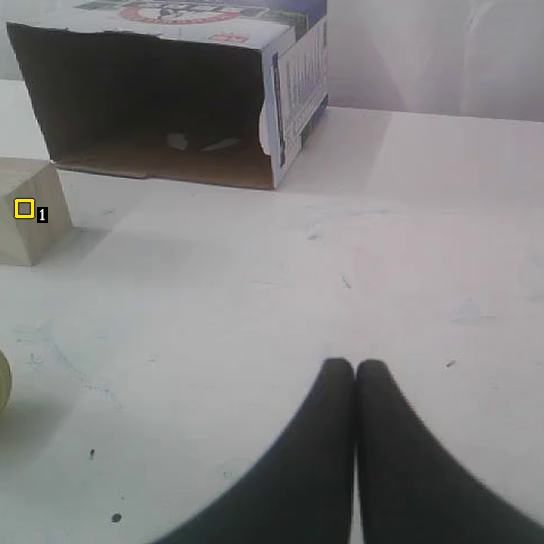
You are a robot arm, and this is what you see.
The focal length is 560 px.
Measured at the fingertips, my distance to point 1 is 40.8 centimetres.
